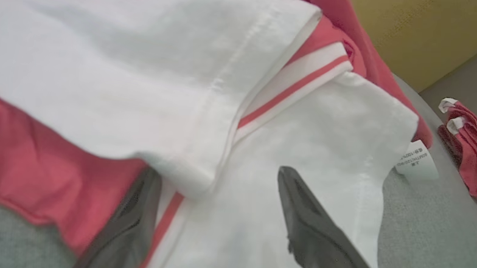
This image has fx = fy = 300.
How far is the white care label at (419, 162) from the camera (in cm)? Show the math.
True size ≈ 2.5 cm
Edges: (399, 173), (431, 157)
Apparent size = √((431 − 399)² + (173 − 157)²) = 36 px
Depth = focal length × true size / apparent size = 300 × 2.5 / 36 = 20.8 cm
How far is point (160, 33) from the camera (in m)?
0.12
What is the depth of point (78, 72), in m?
0.10
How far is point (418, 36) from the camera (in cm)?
60.7
